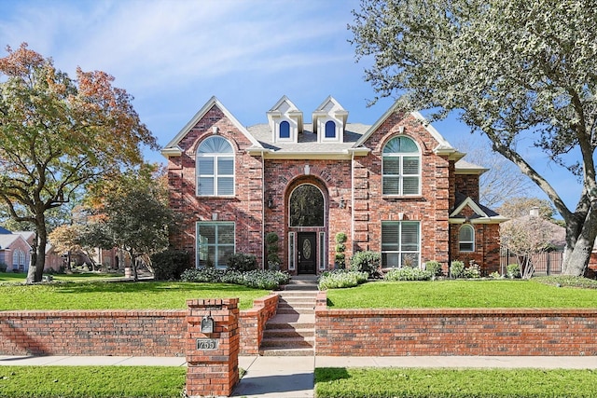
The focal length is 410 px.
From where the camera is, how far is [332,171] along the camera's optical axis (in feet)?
62.6

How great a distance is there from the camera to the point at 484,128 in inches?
535

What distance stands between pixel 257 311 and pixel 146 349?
98.9 inches

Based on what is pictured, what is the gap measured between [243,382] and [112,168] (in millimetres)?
13848

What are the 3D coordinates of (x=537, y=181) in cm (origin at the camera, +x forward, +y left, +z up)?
(1714, -1008, 75)

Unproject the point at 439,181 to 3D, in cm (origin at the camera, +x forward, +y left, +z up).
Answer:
(1873, -651, 82)

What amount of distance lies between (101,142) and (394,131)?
41.5 feet

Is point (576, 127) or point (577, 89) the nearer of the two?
point (577, 89)

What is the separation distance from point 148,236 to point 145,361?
355 inches

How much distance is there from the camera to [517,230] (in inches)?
1007

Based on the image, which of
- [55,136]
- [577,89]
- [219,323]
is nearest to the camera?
[219,323]

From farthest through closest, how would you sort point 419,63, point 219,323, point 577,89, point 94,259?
point 94,259 > point 419,63 > point 577,89 > point 219,323

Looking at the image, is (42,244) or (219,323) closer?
(219,323)

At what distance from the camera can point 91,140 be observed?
15.2m

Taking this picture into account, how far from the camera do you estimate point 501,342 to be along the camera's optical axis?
8898 millimetres

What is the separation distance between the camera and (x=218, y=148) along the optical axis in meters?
19.0

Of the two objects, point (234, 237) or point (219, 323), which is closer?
point (219, 323)

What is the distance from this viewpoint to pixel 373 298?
1116 cm

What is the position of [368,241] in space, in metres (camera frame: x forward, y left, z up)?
(18.70, -3.24, -1.97)

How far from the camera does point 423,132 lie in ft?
62.0

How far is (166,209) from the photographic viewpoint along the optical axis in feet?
57.1

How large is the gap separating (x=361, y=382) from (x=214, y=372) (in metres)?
2.38

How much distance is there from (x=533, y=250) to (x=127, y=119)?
23.4 meters
